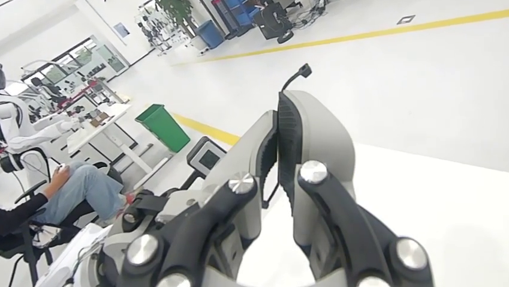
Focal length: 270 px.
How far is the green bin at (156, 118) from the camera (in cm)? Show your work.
Real span ~ 49.1 cm
Edges: (146, 109), (183, 146)
Apparent span = sqrt((183 - 146)**2 + (146 - 109)**2) = 52 px
Depth = focal length * real span / apparent span = 270 * 49.1 / 52 = 254.9 cm
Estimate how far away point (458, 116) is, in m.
1.29
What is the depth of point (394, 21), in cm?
240.1
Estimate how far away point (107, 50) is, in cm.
627.6
